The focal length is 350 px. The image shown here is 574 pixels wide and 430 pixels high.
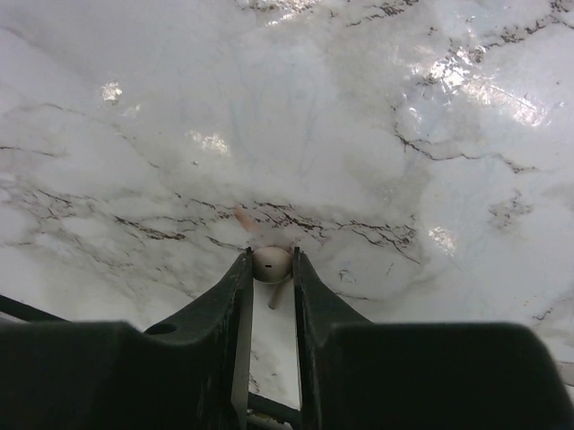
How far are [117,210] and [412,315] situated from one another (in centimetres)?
13.8

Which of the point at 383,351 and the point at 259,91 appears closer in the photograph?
the point at 383,351

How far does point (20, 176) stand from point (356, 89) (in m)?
0.14

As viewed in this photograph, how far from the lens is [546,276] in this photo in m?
0.15

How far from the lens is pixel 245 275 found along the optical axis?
4.68 inches

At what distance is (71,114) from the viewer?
133 mm

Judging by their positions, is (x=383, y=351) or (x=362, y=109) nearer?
(x=383, y=351)

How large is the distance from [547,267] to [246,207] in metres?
0.13

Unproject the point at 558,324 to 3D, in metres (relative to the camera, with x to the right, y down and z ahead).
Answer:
(0.122, 0.049, 0.157)

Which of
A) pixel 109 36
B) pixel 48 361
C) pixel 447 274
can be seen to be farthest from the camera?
pixel 447 274

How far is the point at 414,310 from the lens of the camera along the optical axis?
159mm

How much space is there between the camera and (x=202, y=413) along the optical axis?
0.06 m

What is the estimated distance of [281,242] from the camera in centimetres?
14.9

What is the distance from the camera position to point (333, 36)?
0.12 m

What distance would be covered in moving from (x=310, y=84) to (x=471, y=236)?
0.09 m

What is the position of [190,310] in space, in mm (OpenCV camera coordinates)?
(-25, 24, 89)

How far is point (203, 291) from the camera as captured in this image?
6.36 inches

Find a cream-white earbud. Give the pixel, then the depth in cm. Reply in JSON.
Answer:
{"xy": [271, 265], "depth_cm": 14.6}
